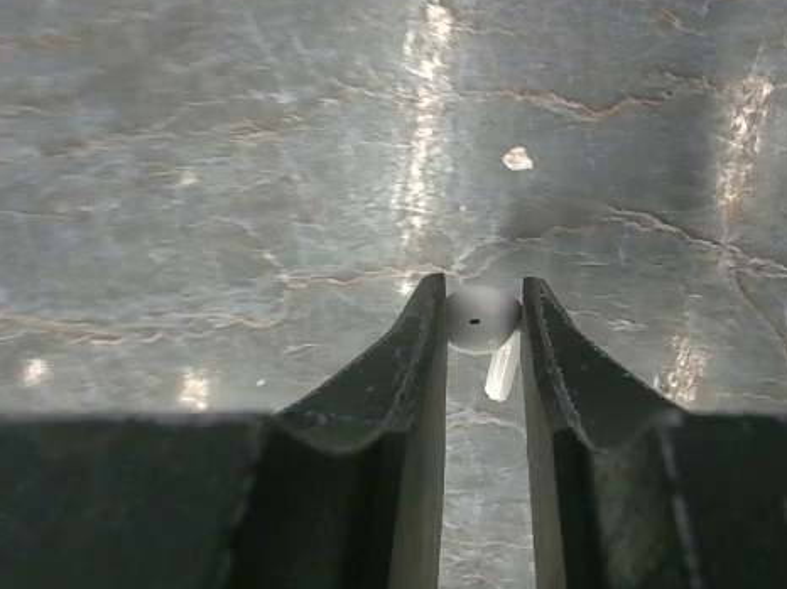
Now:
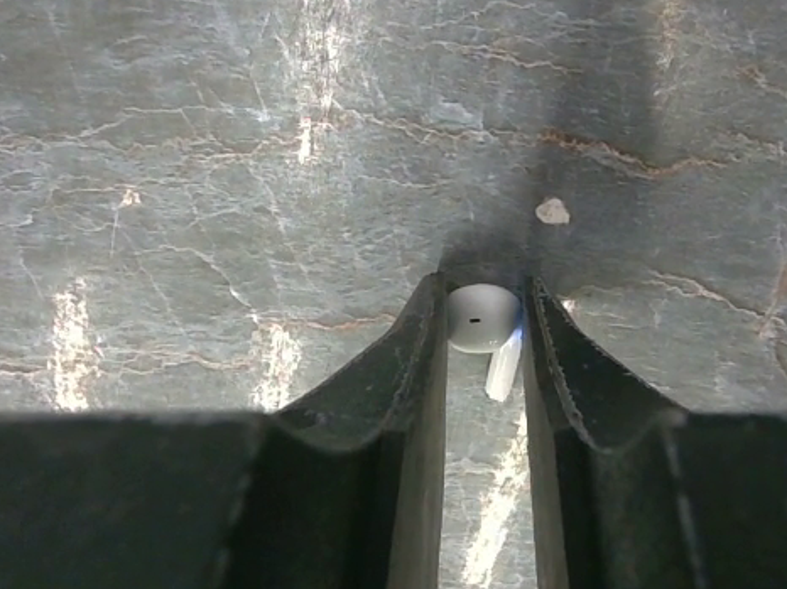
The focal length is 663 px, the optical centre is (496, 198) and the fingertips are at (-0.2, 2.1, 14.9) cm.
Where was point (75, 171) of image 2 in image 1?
[149, 159]
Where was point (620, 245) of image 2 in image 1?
[579, 185]
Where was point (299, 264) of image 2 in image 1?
[317, 224]
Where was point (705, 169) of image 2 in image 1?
[641, 108]
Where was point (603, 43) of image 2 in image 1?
[540, 7]
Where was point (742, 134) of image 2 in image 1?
[668, 72]
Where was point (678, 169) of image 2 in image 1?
[618, 110]
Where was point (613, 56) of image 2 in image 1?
[550, 17]
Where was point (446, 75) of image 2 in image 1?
[419, 48]
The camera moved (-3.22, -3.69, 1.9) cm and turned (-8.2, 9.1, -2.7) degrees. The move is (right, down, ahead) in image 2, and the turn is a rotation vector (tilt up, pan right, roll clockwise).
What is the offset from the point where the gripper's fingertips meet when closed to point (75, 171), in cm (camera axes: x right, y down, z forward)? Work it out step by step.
Same point in image 1: (149, 159)
Lens distortion: small
Corrected for the turn = (149, 159) rotated by (8.2, -9.1, 2.7) degrees = (-4, 31)
Shift in y = 31 - 171 = -140 px
Pixels from centre = 31 - 198 = -167 px
Depth = (focal length · move down - pixels from centre · move ahead) / shift = (663 · (-3.69) - (-167) · 1.9) / (-140) = (-2446.47 - (-317.3)) / (-140) = -2129.17 / (-140) = 15.2 cm
Right of the camera = (x - centre x) · depth / focal length = (75 - 496) · 15.2 / 663 = -9.7 cm
Down from the camera = (y - centre y) · depth / focal length = (171 - 198) · 15.2 / 663 = -0.6 cm
From the fingertips = (right, down, depth) - fingertips = (-9.7, -0.6, 15.2) - (-0.2, 2.1, 14.9) = (-9.5, -2.7, 0.3) cm
Would closing now pinch that exact spot? no
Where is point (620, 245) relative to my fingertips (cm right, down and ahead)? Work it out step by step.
Same point in image 1: (579, 185)
Lens distortion: small
Corrected for the turn = (579, 185) rotated by (8.2, -9.1, 2.7) degrees = (476, 91)
Shift in y = 91 - 245 = -154 px
Pixels from centre = 91 - 198 = -107 px
Depth = (focal length · move down - pixels from centre · move ahead) / shift = (663 · (-3.69) - (-107) · 1.9) / (-154) = (-2446.47 - (-203.3)) / (-154) = -2243.17 / (-154) = 14.6 cm
Right of the camera = (x - centre x) · depth / focal length = (620 - 496) · 14.6 / 663 = 2.7 cm
Down from the camera = (y - centre y) · depth / focal length = (245 - 198) · 14.6 / 663 = 1.0 cm
From the fingertips = (right, down, depth) - fingertips = (2.7, 1.0, 14.6) - (-0.2, 2.1, 14.9) = (2.9, -1.1, -0.3) cm
Would closing now pinch that exact spot? maybe
